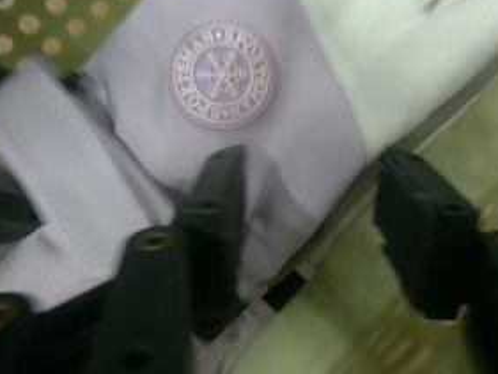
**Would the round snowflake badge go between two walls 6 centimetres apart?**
yes

